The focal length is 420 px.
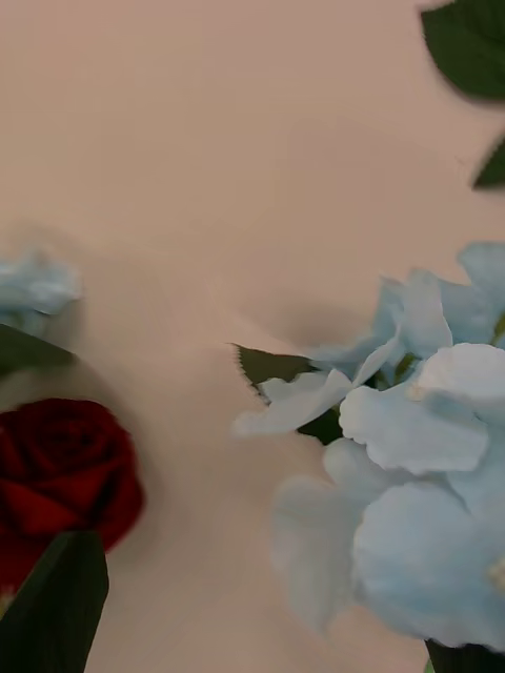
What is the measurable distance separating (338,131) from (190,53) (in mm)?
105

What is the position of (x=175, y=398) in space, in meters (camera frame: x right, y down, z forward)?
(-0.040, 0.033, 0.230)

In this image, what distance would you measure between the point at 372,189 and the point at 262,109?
7.8 cm

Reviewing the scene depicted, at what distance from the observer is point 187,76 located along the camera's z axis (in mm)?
242

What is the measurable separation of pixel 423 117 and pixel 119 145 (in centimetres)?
17.3

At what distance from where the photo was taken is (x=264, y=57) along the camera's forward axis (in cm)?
22.8

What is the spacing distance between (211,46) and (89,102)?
85 millimetres

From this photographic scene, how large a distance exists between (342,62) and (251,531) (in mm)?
250

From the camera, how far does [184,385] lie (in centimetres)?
22.9

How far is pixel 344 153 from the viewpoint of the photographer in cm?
21.2

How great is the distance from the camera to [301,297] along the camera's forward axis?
21.3 centimetres

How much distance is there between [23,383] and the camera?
0.261 m

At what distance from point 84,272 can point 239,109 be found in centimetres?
13.2

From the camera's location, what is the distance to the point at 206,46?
9.43 inches

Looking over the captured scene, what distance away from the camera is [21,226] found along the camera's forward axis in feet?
0.887

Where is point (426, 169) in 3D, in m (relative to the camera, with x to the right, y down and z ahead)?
(0.087, -0.082, 0.200)

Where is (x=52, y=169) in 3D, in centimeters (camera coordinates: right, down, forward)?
(-12.7, -10.9, 26.6)

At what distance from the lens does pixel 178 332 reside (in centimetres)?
23.2
